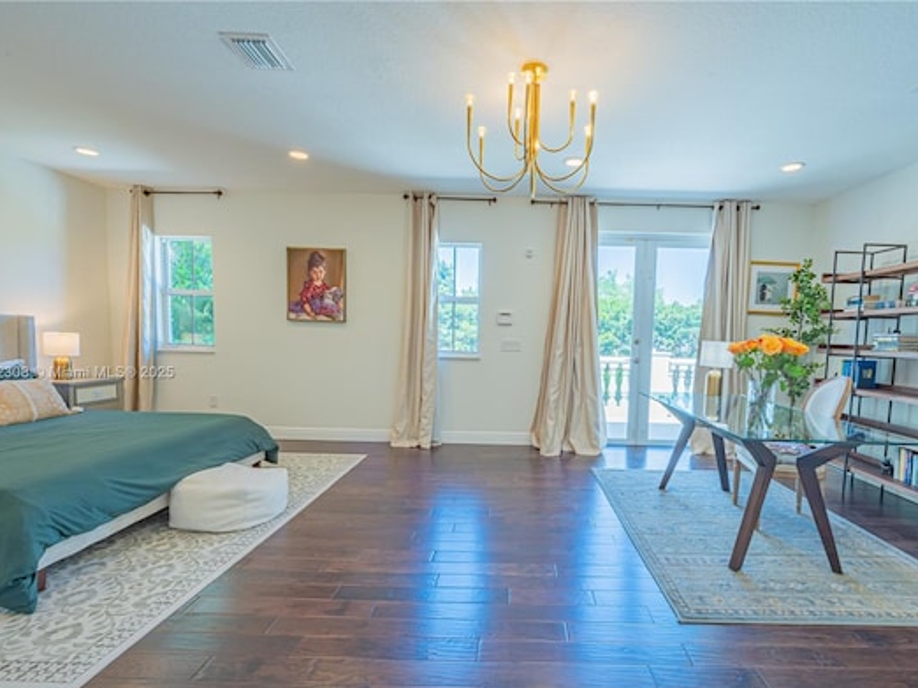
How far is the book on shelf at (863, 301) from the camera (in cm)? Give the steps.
Opposite edges: (845, 303), (881, 301)
Real size ≈ 28.7 cm
Size in pixels = sqrt((881 - 845)^2 + (303 - 301)^2) = 36 px
Focal length ≈ 470 px
Distance from the camera = focal length * real size / size in pixels = 470 * 28.7 / 36 = 374.7 cm
